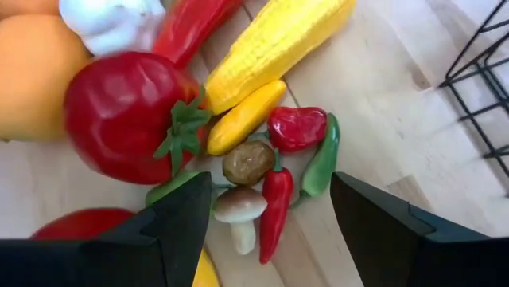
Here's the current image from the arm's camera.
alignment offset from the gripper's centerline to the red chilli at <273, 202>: 0.1 centimetres to the right / 2.6 centimetres down
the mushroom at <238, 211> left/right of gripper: Left
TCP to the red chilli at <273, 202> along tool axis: 2.7 centimetres
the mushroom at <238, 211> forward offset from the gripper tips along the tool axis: 1.5 centimetres
